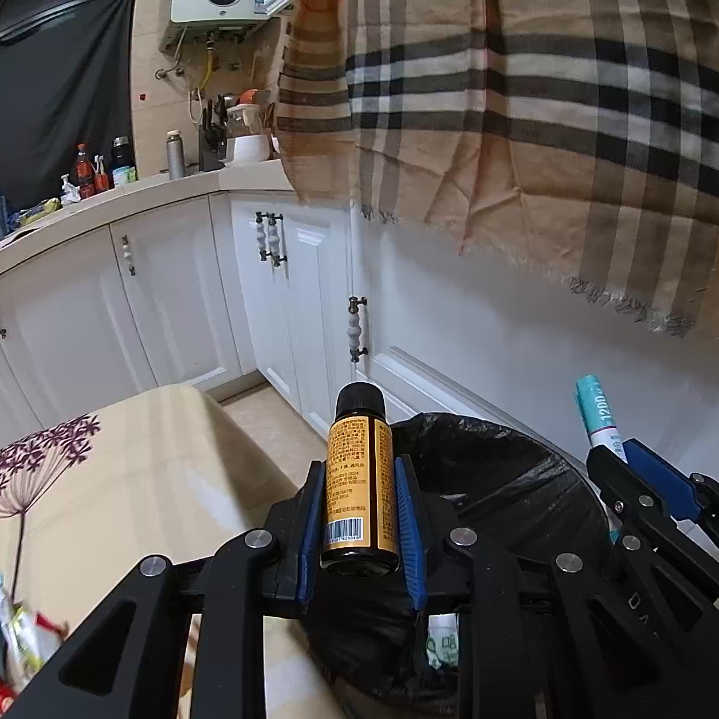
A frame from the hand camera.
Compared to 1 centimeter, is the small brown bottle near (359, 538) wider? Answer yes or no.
yes

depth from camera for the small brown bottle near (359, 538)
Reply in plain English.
The small brown bottle near (359, 538) has a depth from the camera of 92 millimeters.

